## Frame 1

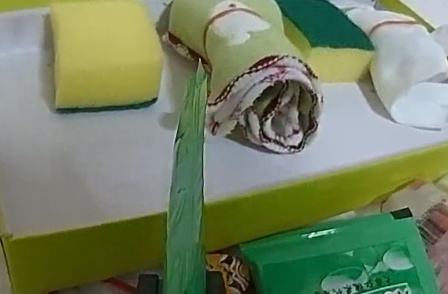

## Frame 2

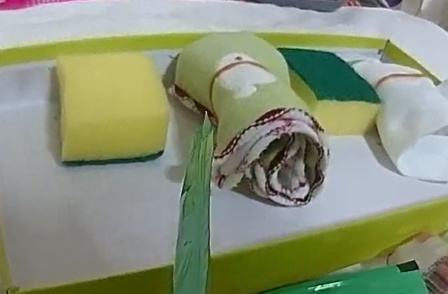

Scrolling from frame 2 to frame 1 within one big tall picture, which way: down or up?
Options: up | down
down
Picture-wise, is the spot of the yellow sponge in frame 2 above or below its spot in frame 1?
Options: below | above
below
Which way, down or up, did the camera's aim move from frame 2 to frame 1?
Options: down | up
down
